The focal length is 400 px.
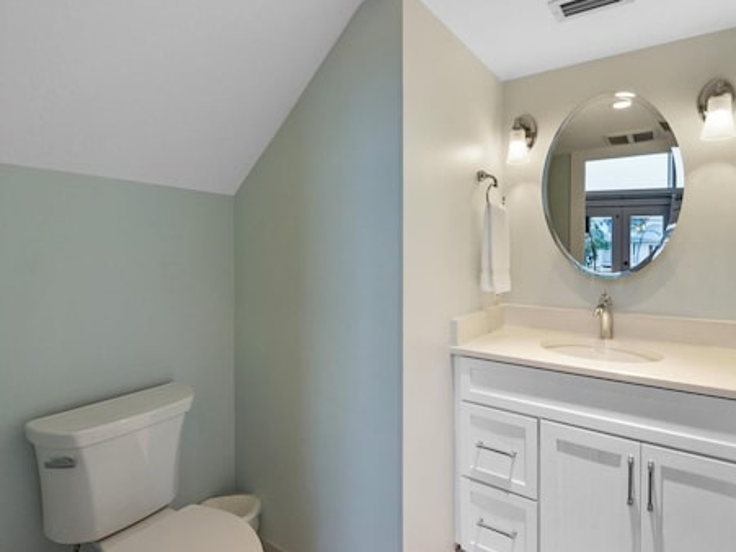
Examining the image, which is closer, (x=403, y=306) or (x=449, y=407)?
(x=403, y=306)

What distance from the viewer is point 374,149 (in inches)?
52.4

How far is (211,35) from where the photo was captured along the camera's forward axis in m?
1.28

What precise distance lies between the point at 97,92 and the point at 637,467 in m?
2.02

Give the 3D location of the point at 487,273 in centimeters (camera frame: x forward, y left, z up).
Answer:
(171, -53, 2)

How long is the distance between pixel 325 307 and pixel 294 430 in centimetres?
53

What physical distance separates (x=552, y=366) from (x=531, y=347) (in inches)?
9.9

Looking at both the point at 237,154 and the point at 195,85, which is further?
the point at 237,154

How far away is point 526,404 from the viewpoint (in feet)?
4.68

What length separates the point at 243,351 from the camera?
1.88 metres

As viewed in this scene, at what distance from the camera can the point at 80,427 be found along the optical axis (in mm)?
1341

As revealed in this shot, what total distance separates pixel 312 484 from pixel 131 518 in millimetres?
583

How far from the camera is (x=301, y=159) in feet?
5.18

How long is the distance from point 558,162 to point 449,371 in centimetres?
114

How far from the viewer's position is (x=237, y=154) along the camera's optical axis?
5.50 ft

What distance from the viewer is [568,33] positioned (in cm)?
150

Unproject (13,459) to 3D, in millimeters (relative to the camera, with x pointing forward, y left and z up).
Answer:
(1394, 1077, -557)

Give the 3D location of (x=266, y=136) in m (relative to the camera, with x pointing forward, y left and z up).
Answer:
(1.66, 0.40, 0.58)

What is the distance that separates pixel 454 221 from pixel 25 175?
144 centimetres

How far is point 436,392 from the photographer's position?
59.6 inches

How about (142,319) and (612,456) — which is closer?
(612,456)
